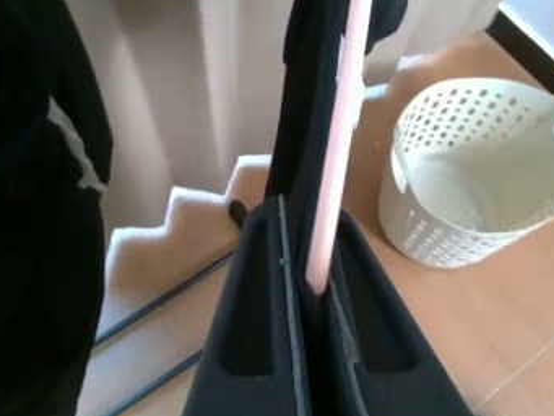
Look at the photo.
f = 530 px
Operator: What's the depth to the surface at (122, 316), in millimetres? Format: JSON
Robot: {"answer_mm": 1260}
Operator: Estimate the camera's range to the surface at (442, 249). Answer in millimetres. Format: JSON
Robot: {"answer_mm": 1185}
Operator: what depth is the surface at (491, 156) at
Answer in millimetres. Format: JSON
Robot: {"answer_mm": 1362}
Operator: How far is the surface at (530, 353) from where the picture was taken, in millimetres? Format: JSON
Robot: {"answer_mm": 1271}
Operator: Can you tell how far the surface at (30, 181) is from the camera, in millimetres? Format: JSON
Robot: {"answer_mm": 379}
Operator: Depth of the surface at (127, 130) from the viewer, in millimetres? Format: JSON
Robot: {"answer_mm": 1029}
